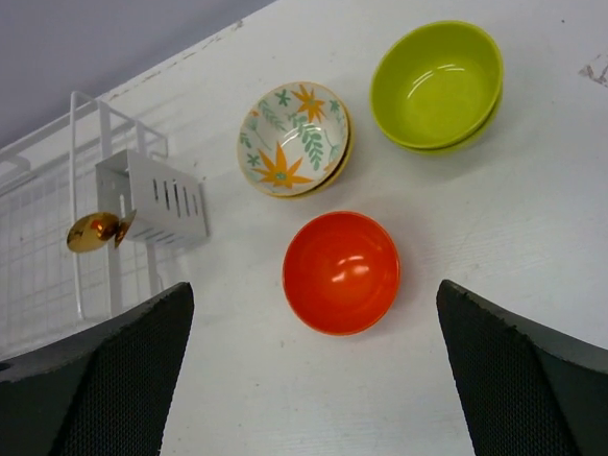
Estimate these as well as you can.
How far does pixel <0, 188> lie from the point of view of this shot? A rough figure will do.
Somewhere near 27 in.
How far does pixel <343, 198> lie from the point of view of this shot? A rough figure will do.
Somewhere near 18 in.
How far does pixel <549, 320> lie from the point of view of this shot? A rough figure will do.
Somewhere near 13 in.
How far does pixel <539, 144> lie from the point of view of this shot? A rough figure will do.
Somewhere near 15 in.
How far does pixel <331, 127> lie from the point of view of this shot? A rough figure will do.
Somewhere near 17 in.
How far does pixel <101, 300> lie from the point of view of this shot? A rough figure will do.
Somewhere near 22 in.
